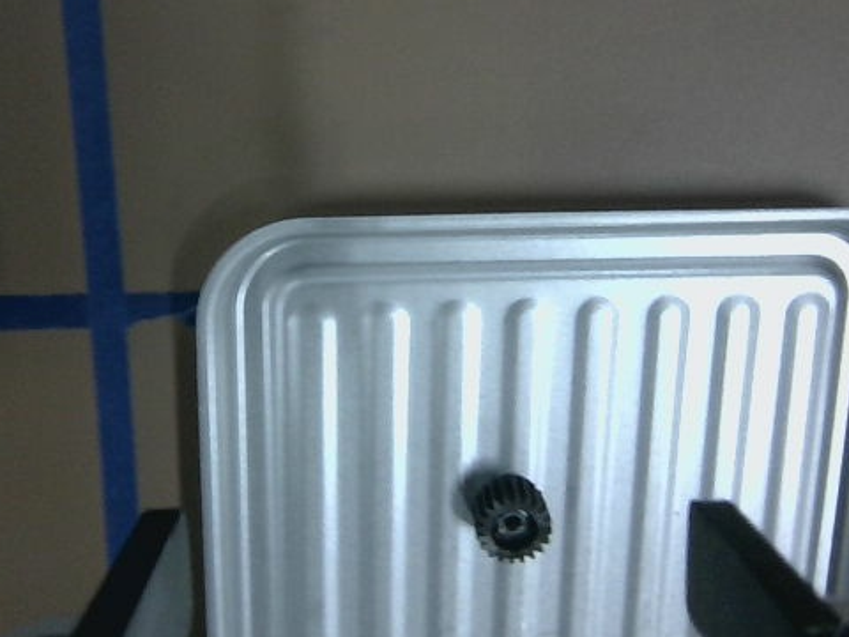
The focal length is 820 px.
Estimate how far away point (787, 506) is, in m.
0.246
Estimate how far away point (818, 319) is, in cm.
23.6
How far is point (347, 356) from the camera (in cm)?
23.2
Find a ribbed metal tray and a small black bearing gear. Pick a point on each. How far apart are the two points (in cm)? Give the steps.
Ribbed metal tray: at (644, 363), depth: about 23.6 cm
Small black bearing gear: at (506, 508), depth: about 22.8 cm
Difference across the image: about 5.6 cm
Depth difference = 23.6 - 22.8 = 0.8 cm
Total distance = sqrt(difference across the image^2 + depth difference^2) = sqrt(5.6^2 + 0.8^2) = 5.7 cm
